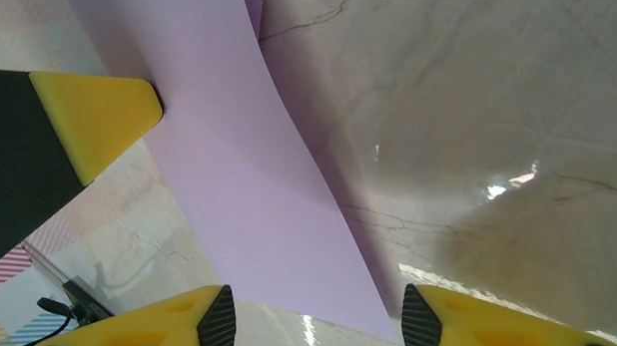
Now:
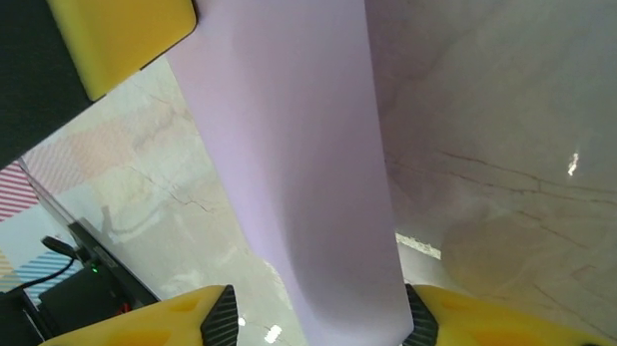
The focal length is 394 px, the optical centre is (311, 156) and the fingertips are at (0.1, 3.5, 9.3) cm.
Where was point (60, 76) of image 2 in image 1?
[60, 170]
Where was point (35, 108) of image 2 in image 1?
[41, 196]
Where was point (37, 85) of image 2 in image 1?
[42, 177]
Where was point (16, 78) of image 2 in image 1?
[27, 173]
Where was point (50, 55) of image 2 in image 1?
[51, 154]
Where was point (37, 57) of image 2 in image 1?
[42, 156]
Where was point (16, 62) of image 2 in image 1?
[27, 162]
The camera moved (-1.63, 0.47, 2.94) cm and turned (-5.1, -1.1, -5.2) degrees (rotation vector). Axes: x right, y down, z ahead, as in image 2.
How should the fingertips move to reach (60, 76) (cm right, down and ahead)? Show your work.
Match in image 1: (60, 170)
Lens distortion: small
With the camera's turn undone = (60, 170) rotated by (5.1, 1.1, 5.2) degrees = (71, 113)
Disparity in y = 113 - 76 = 37 px
Pixels from centre = 113 - 156 = -43 px
Depth = (focal length * move down - pixels from centre * move ahead) / disparity = (394 * 0.47 - (-43) * 2.94) / 37 = (185.18 - (-126.42)) / 37 = 311.6 / 37 = 8.4 cm
Right of the camera = (x - centre x) * depth / focal length = (60 - 311) * 8.4 / 394 = -5.4 cm
Down from the camera = (y - centre y) * depth / focal length = (76 - 156) * 8.4 / 394 = -1.7 cm
Offset = (right, down, depth) - fingertips = (-5.4, -1.7, 8.4) - (0.1, 3.5, 9.3) = (-5.5, -5.2, -0.9) cm
If I closed now, would that point be between the fingertips? no
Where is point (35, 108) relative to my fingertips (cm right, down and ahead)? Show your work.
Match in image 1: (41, 196)
Lens distortion: small
With the camera's turn undone = (41, 196) rotated by (5.1, 1.1, 5.2) degrees = (52, 137)
Disparity in y = 137 - 108 = 29 px
Pixels from centre = 137 - 156 = -19 px
Depth = (focal length * move down - pixels from centre * move ahead) / disparity = (394 * 0.47 - (-19) * 2.94) / 29 = (185.18 - (-55.86)) / 29 = 241.04 / 29 = 8.3 cm
Right of the camera = (x - centre x) * depth / focal length = (35 - 311) * 8.3 / 394 = -5.8 cm
Down from the camera = (y - centre y) * depth / focal length = (108 - 156) * 8.3 / 394 = -1.0 cm
Offset = (right, down, depth) - fingertips = (-5.8, -1.0, 8.3) - (0.1, 3.5, 9.3) = (-5.9, -4.5, -1.0) cm
If I closed now, would that point be between the fingertips? no
